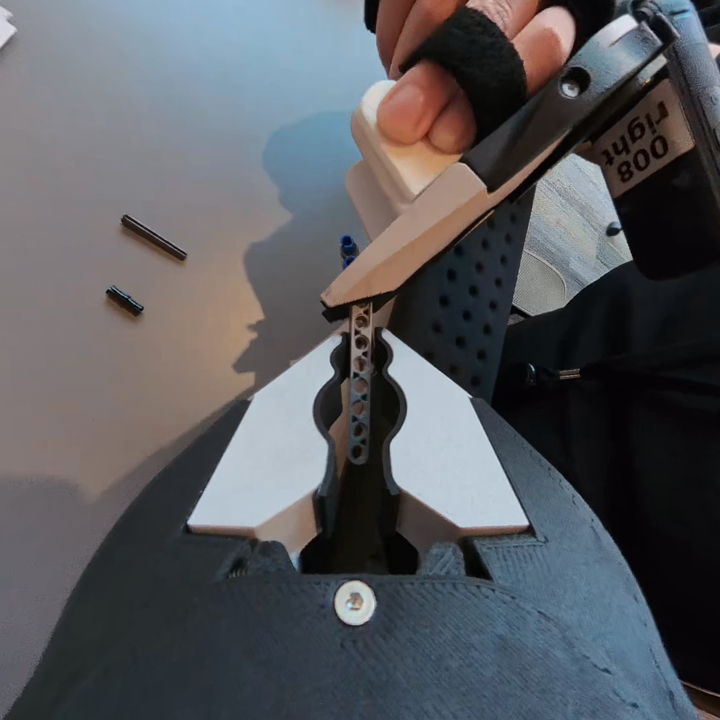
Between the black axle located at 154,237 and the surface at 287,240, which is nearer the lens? The black axle located at 154,237.
